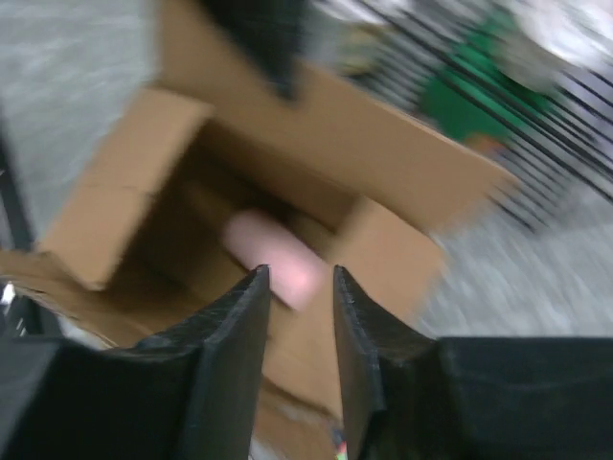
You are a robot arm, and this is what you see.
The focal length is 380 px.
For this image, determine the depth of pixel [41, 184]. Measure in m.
0.435m
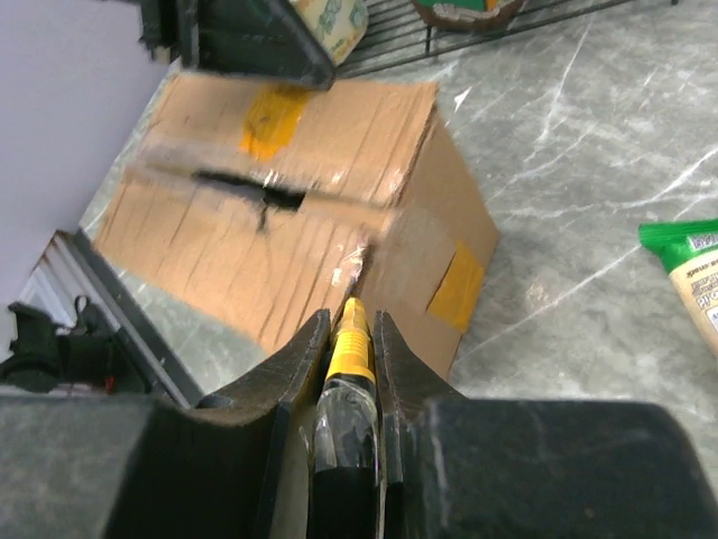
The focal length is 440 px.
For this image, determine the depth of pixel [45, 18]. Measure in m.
0.595m
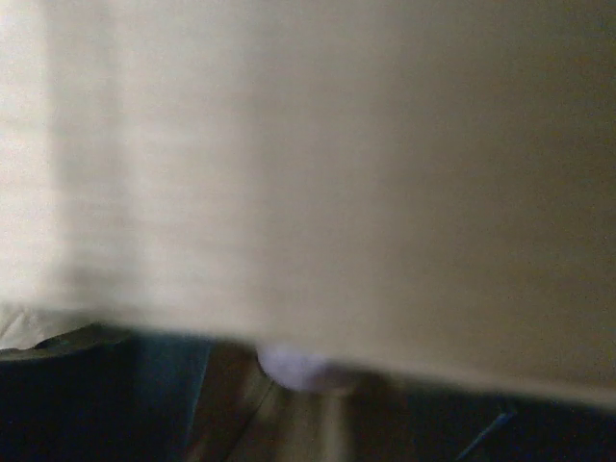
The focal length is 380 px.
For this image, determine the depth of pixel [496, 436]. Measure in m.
0.058m
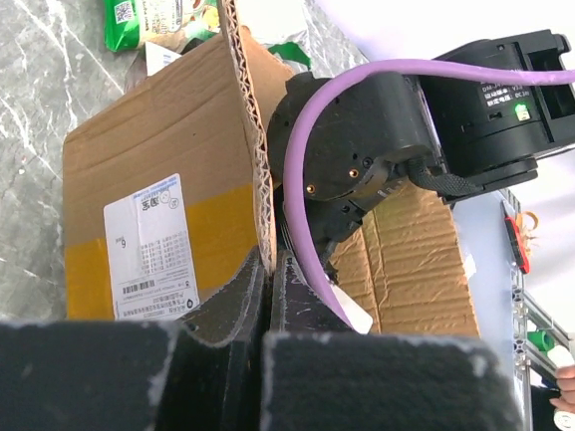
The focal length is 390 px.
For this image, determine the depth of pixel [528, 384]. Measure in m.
0.809m
